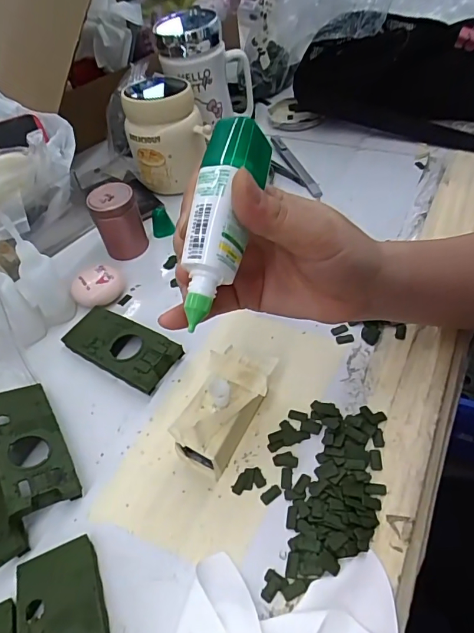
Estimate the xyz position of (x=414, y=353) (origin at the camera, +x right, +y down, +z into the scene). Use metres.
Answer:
(0.140, 0.030, 0.349)

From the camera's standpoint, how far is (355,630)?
0.240 meters

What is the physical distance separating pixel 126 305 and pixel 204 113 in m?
0.265

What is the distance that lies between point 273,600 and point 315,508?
0.188 ft

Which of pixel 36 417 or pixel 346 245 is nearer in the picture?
pixel 346 245

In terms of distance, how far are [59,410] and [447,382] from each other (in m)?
0.301

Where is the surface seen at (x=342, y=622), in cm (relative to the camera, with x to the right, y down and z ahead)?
(5.8, 16.7, 24.2)

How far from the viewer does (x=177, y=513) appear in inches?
11.60

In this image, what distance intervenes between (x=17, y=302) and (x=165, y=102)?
24.5 centimetres

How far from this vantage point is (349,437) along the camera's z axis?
0.308 meters

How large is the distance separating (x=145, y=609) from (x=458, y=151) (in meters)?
0.548

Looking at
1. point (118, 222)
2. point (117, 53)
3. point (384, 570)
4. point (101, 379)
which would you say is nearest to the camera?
point (384, 570)

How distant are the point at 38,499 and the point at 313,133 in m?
0.523

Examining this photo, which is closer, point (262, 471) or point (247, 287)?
point (247, 287)

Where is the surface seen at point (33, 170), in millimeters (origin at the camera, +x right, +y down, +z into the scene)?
(-195, -139, 423)

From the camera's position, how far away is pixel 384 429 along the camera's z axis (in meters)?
0.315

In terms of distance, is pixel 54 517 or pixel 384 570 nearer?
pixel 384 570

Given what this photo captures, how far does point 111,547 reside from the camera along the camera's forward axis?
28.6 cm

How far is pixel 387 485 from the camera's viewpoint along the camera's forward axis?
29.0cm

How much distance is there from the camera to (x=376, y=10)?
1.546 ft

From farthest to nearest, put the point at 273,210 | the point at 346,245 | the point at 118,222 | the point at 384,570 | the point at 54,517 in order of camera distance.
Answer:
the point at 118,222 > the point at 54,517 > the point at 384,570 > the point at 346,245 > the point at 273,210

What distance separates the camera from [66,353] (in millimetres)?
391

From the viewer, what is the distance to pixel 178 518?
29.2 centimetres
